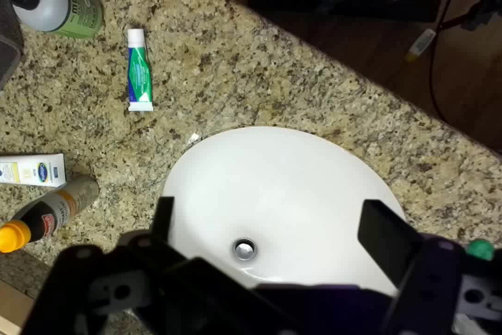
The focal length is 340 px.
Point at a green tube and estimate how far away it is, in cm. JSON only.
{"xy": [140, 77], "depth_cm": 50.0}
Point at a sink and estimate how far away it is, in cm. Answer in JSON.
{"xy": [281, 186], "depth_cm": 53.5}
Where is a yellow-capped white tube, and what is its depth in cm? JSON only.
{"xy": [20, 170], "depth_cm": 56.0}
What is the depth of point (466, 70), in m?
1.155
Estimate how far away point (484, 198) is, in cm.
48.6
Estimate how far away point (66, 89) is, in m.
0.545
